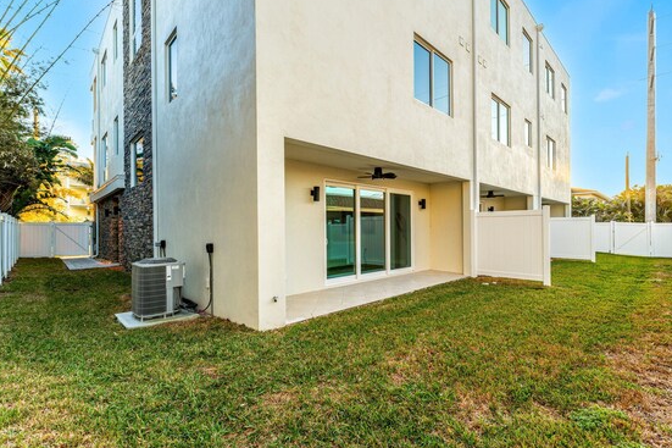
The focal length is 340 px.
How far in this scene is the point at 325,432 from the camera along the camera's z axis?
2.42 meters

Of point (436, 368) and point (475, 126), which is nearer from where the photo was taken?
point (436, 368)

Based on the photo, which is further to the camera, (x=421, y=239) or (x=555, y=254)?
(x=555, y=254)

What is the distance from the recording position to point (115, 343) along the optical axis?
4.35 metres

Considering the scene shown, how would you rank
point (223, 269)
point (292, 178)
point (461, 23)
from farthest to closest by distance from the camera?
point (461, 23) > point (292, 178) > point (223, 269)

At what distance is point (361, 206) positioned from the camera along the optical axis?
27.8 feet

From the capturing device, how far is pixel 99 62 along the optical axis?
16.3 meters

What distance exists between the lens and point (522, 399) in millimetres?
2778

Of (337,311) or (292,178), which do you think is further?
(292,178)

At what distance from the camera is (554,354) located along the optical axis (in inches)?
146

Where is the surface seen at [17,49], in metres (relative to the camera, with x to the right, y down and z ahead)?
(-1.18, -0.65, 1.30)

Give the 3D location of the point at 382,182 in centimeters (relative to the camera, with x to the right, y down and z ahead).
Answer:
(124, -109, 891)

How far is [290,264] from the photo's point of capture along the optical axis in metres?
6.99

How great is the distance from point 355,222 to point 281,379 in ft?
17.3

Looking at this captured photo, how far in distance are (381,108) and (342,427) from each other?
18.1ft

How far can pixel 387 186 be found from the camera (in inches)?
358

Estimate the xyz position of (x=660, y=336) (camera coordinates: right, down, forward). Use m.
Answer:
(4.18, 1.44, 4.23)

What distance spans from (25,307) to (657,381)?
911cm

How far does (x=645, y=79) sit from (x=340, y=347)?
67.2ft

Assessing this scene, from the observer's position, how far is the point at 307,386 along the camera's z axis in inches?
123

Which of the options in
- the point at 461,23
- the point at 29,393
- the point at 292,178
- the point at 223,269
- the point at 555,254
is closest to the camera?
the point at 29,393

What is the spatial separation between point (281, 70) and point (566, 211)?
18.4 metres

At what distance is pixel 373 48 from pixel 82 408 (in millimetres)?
6531
